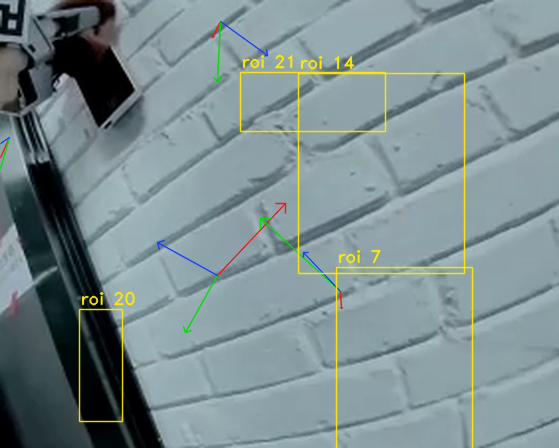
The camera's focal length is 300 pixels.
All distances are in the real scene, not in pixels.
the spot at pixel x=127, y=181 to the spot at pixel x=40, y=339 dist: 624 mm
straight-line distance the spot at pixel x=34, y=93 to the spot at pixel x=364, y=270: 414 mm
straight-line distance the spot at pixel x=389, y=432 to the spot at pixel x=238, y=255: 233 mm
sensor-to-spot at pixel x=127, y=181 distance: 353 mm
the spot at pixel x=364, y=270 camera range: 292 mm
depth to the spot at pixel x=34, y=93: 289 mm
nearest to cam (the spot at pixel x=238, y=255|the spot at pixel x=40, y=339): The spot at pixel x=238, y=255
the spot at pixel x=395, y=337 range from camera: 280 mm
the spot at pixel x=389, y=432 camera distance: 267 mm
